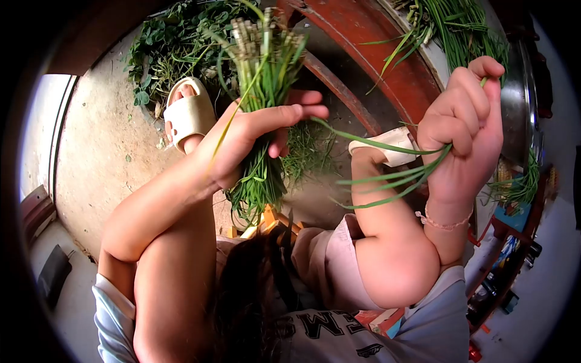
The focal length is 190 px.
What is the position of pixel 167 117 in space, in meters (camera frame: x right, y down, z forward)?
(-0.270, -0.138, 0.274)

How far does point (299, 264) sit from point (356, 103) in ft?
1.34

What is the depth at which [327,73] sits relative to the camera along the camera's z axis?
389mm

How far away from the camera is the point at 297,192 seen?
0.78m

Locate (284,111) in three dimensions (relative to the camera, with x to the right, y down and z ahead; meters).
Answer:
(-0.017, -0.061, 0.140)

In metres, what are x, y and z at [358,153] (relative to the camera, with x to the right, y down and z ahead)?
(0.168, -0.109, 0.570)

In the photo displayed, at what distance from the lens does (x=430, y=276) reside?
0.19 meters

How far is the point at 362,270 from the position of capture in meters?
0.26

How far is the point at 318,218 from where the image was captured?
827mm

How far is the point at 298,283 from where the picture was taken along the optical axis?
1.132 ft

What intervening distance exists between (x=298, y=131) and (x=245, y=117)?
58.5 cm

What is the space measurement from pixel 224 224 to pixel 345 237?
0.60 metres

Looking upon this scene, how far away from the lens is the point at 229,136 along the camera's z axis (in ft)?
0.43

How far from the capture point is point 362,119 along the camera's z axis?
46.3 centimetres

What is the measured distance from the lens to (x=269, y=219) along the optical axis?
1.886 ft
